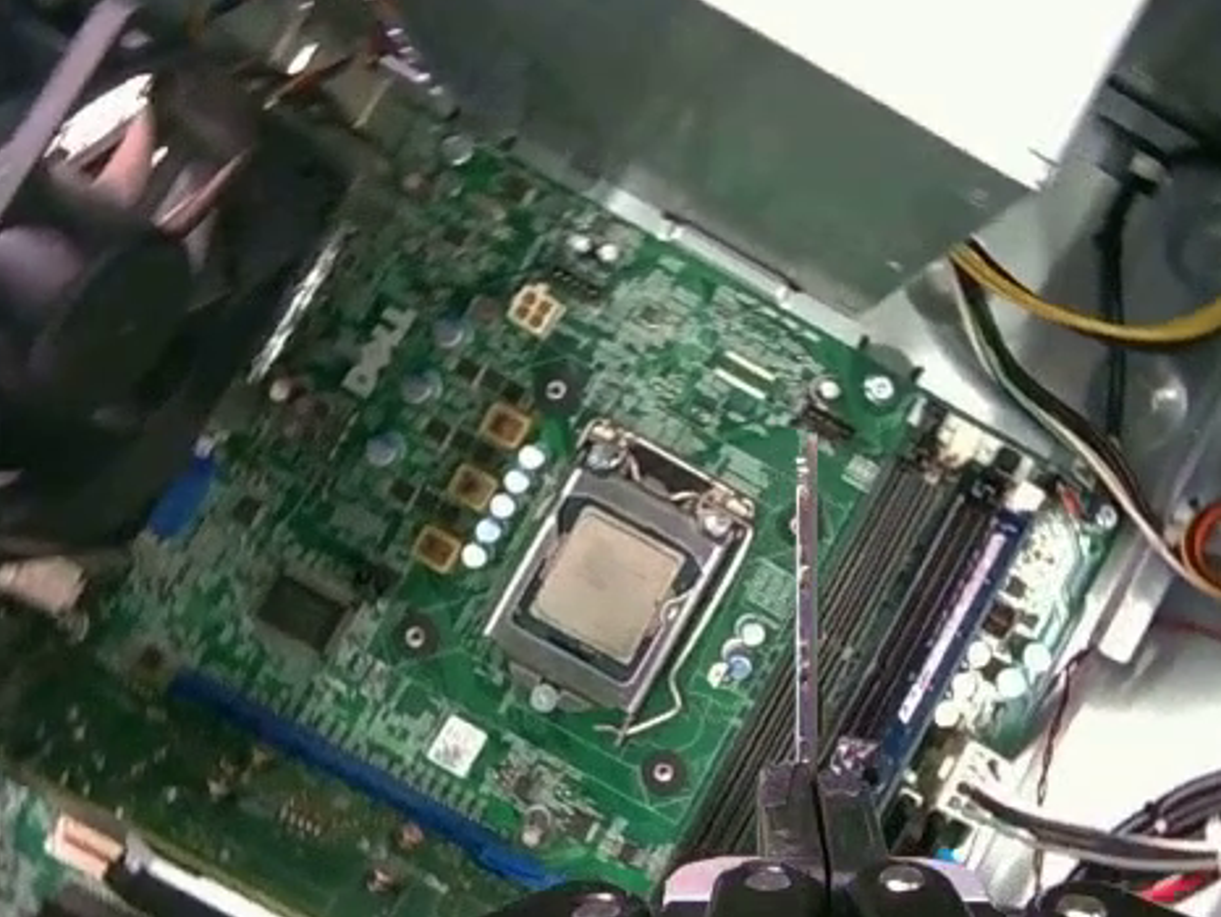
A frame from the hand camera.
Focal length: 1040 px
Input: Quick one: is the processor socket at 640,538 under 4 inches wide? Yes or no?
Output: Yes
